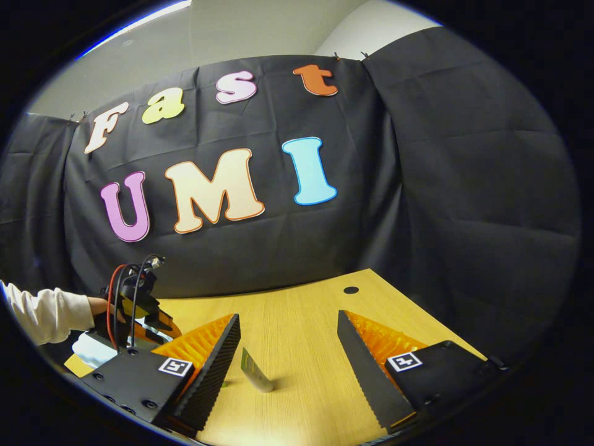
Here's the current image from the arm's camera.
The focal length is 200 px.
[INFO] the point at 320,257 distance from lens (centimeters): 82.0
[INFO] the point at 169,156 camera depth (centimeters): 70.5
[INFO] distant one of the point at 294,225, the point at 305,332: point at 294,225
